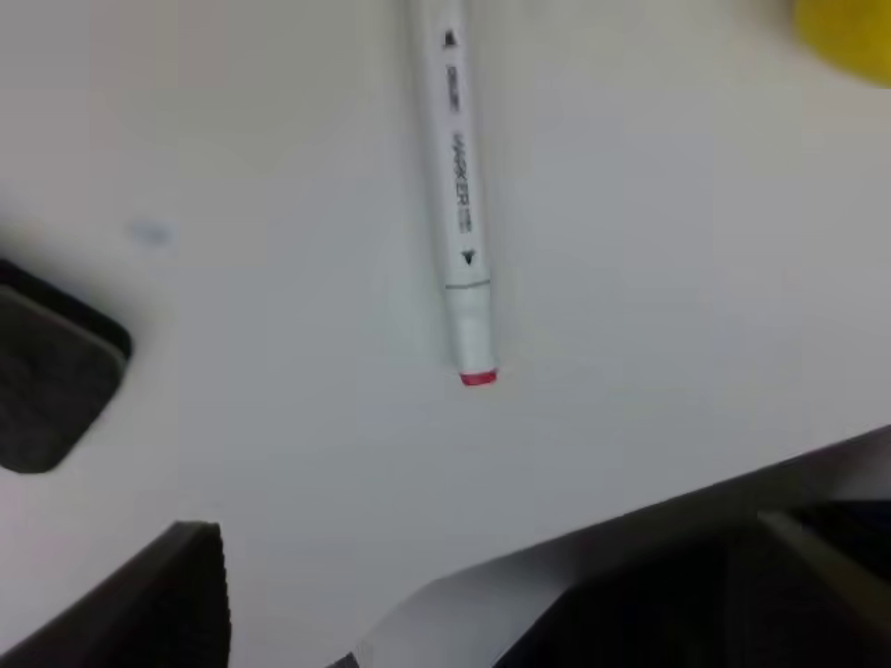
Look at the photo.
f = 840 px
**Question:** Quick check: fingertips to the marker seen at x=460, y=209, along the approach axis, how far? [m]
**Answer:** 0.159

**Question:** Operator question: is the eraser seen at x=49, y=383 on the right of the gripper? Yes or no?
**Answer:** No

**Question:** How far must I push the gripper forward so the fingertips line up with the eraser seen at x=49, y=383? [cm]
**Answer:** 12.5

